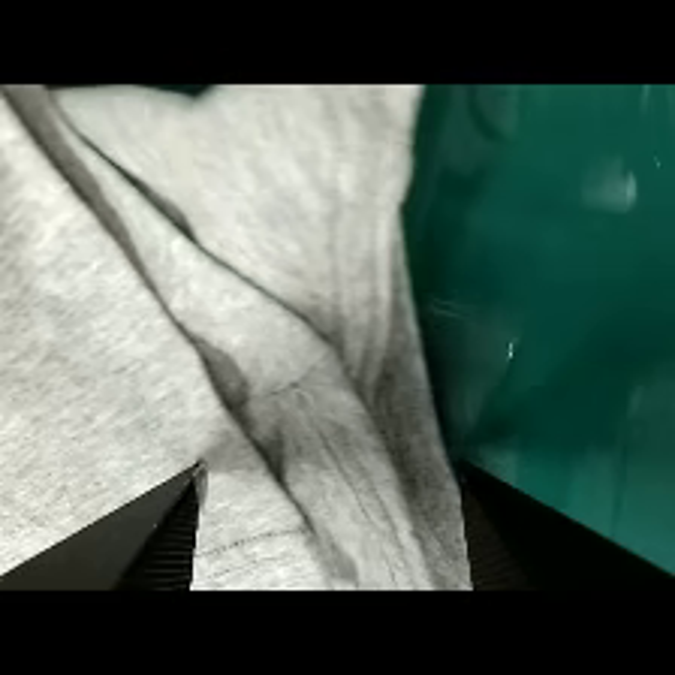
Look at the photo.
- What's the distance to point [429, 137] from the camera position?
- 0.128 metres
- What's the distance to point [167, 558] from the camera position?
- 0.141 metres
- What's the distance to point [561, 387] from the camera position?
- 0.150 metres
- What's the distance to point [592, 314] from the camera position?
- 0.139 metres
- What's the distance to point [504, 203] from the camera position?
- 0.131 metres
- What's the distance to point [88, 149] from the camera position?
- 0.147 metres
